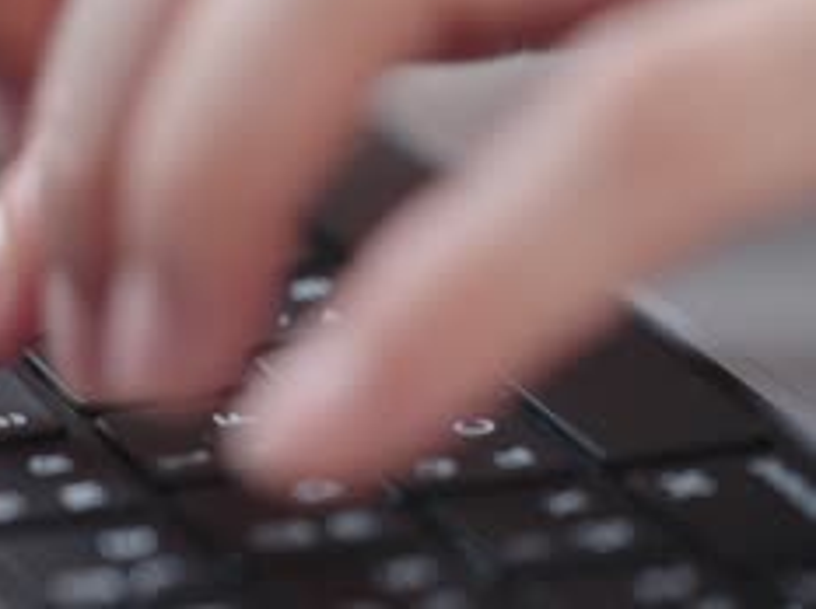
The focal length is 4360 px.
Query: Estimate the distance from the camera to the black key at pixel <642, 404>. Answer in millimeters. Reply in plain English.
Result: The depth of the black key at pixel <642, 404> is 299mm.
